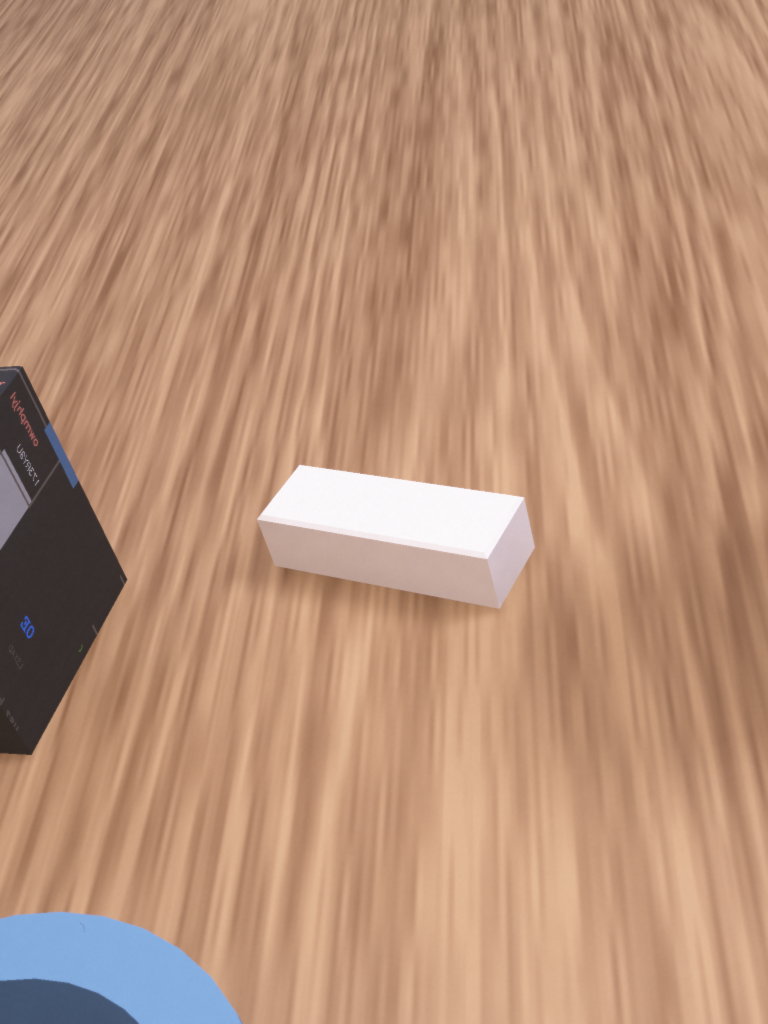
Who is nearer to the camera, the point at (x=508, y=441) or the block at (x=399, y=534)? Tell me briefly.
The block at (x=399, y=534), by the look of it.
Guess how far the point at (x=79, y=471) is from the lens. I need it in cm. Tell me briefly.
I'd say 43.5 centimeters.
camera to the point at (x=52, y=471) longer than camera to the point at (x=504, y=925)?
yes
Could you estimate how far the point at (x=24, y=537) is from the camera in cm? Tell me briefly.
Depth: 33.6 centimeters.
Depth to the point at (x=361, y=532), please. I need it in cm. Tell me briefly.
About 34.5 centimeters.
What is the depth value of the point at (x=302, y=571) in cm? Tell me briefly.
I'd say 36.9 centimeters.
